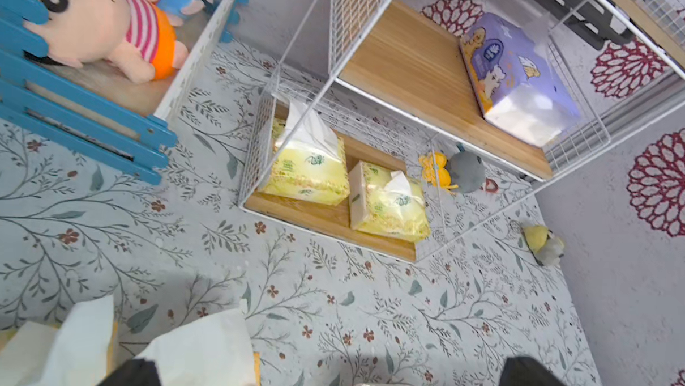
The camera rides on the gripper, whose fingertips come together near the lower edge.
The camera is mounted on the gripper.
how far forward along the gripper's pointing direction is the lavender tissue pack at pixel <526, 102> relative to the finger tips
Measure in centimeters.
33.0
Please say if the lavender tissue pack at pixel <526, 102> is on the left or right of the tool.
right
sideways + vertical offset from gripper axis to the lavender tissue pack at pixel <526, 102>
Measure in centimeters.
right 20.1, down 4.3
